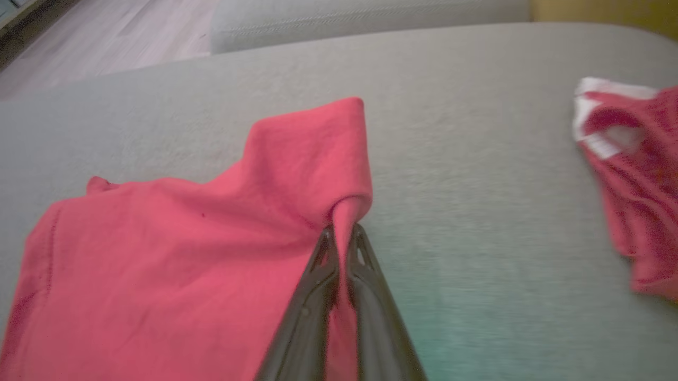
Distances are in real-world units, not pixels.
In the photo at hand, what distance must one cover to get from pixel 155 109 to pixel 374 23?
1.096 feet

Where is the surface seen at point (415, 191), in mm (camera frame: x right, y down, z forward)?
(50, -13, 169)

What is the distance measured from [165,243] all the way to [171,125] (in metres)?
0.150

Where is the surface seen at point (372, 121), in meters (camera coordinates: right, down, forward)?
(0.026, -0.070, 0.203)

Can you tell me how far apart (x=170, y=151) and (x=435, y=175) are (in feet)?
0.691

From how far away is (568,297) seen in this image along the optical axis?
0.132m

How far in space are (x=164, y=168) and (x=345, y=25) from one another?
0.354 m

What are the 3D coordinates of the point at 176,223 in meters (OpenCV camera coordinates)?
(-0.086, 0.006, 0.136)

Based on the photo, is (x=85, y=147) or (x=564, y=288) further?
(x=85, y=147)

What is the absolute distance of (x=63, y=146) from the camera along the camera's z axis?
244mm

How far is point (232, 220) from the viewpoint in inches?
5.11

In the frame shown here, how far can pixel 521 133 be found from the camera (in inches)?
7.22

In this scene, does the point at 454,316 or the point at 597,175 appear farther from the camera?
the point at 597,175

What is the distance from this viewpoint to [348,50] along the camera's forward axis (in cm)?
27.1

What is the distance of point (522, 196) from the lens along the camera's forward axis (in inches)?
6.31

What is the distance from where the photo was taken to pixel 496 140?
18.3 centimetres

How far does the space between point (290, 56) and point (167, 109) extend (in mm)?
136

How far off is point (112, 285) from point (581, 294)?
24.8cm

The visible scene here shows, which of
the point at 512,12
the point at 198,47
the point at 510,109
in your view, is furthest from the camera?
the point at 198,47

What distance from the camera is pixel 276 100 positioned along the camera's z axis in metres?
0.232

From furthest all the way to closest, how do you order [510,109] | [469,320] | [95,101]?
[95,101] → [510,109] → [469,320]

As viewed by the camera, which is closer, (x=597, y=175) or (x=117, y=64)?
(x=597, y=175)

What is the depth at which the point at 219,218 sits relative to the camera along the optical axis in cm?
13.2
